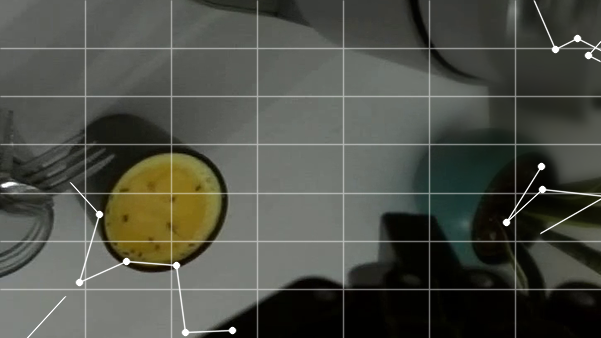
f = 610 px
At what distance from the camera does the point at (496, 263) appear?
around 60 cm

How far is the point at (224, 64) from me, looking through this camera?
around 51 cm

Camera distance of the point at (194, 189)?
around 42 cm

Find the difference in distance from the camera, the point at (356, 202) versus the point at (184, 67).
around 15 cm

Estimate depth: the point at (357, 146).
around 62 cm

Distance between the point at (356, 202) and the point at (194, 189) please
around 26 cm

